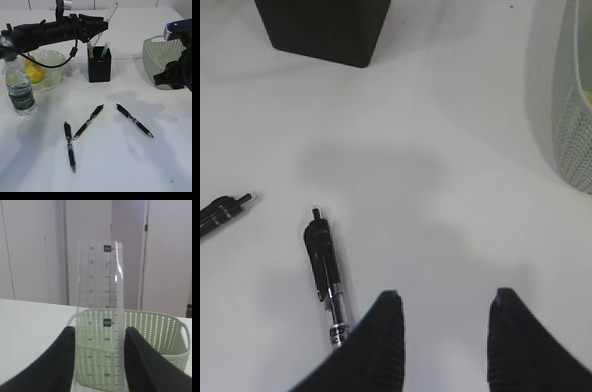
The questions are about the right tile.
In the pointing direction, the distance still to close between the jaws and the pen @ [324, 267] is 135 mm.
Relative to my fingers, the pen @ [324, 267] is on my left.
